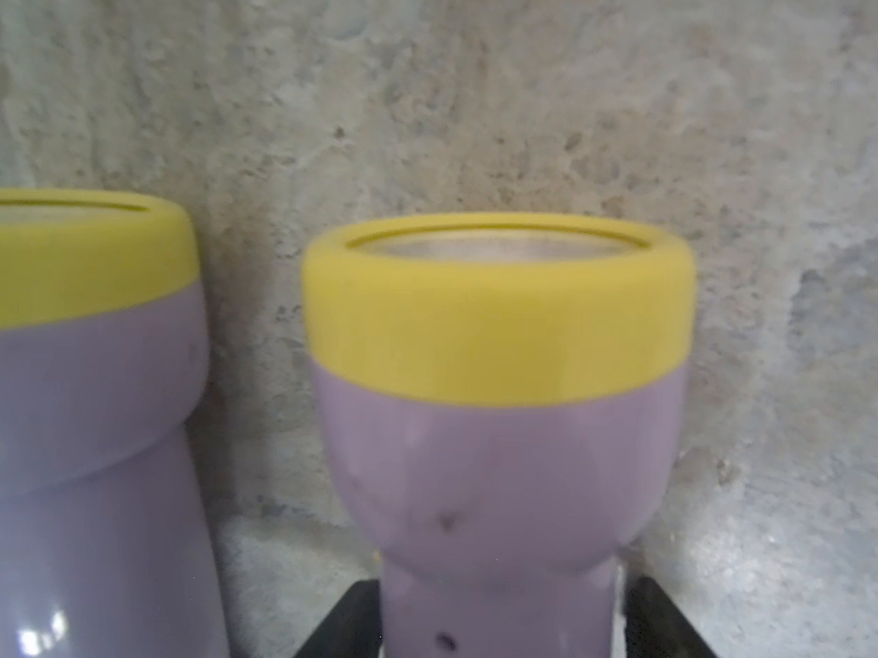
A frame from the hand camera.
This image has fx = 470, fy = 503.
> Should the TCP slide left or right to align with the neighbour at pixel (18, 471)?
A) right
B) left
B
